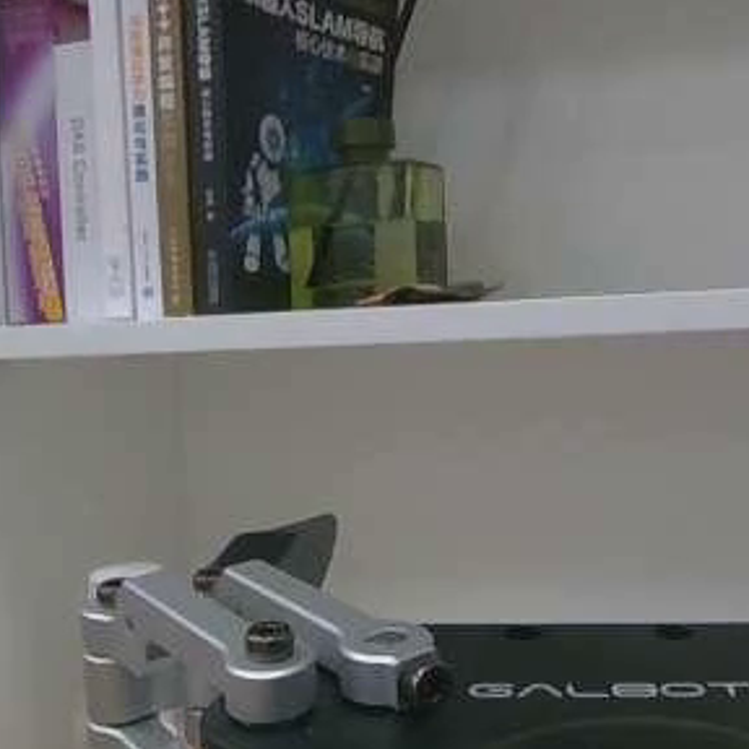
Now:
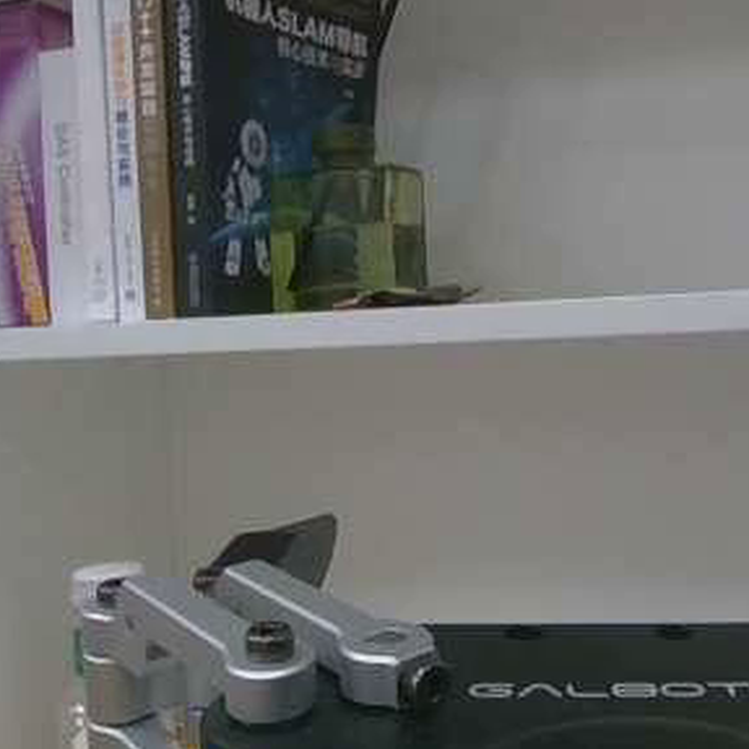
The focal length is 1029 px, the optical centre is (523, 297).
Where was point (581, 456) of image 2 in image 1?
[601, 455]
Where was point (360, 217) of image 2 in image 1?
[377, 213]
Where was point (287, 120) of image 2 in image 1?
[306, 115]
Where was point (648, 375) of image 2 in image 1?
[670, 374]
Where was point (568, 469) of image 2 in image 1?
[588, 468]
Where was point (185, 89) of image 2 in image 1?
[205, 83]
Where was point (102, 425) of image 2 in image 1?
[116, 424]
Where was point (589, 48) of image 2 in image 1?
[609, 42]
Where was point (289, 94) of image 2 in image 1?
[307, 89]
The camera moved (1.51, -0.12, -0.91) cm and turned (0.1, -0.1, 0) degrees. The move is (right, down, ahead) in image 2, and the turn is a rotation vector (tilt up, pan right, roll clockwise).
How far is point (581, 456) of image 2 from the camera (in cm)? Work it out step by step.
Same point in image 1: (601, 455)
Lens distortion: small
Without the rotation = (601, 455) rotated by (-0.1, 0.1, 0) degrees = (603, 457)
Parallax in x = 603 − 581 = 22 px
Pixels from centre = 603 − 523 = 80 px
Depth = (focal length × move right − pixels from centre × move ahead) / parallax = (1029 × 1.51 − 80 × (-0.91)) / 22 = (1553.79 − (-72.8)) / 22 = 1626.59 / 22 = 73.9 cm
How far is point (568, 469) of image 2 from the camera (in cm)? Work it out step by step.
Same point in image 1: (588, 468)
Lens distortion: small
Without the rotation = (588, 468) rotated by (-0.1, 0.1, 0) degrees = (590, 470)
Parallax in x = 590 − 568 = 22 px
Pixels from centre = 590 − 523 = 67 px
Depth = (focal length × move right − pixels from centre × move ahead) / parallax = (1029 × 1.51 − 67 × (-0.91)) / 22 = (1553.79 − (-60.97)) / 22 = 1614.76 / 22 = 73.4 cm
